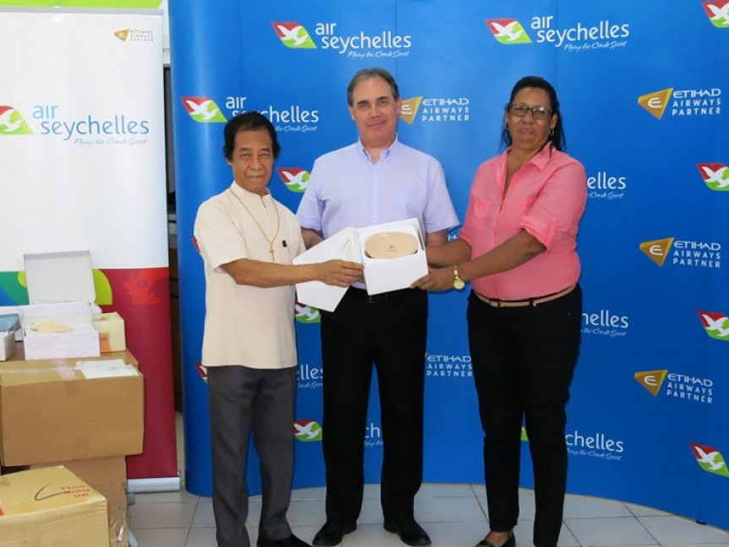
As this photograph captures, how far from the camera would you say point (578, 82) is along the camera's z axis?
11.6 feet

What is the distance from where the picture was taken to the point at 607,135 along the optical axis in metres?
3.53

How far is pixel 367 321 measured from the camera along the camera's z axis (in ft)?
9.76

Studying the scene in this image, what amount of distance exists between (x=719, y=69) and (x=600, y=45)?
1.52ft

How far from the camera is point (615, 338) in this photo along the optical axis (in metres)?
3.65

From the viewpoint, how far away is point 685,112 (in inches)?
132

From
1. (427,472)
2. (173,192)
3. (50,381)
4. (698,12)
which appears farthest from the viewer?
(173,192)

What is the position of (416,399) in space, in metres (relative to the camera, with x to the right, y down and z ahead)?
(0.19, 0.46, 3.12)

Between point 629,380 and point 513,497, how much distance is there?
85cm

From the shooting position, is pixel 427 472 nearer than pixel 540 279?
No

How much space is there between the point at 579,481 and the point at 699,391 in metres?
0.68

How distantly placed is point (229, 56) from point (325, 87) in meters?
0.42

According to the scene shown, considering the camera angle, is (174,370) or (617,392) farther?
(174,370)

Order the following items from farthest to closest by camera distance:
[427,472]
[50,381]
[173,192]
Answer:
[173,192]
[427,472]
[50,381]

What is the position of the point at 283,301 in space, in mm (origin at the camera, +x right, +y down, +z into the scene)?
(-269, 93, 2813)

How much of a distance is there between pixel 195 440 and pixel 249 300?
1185 mm

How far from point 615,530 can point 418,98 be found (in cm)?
193

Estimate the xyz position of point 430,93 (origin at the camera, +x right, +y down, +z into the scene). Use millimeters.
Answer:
(278, -758, 3624)

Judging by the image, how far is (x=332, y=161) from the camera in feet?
10.2

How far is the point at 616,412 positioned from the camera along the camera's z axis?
3.70 m

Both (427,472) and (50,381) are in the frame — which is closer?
(50,381)

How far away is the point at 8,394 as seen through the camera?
2716mm

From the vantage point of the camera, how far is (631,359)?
363 centimetres
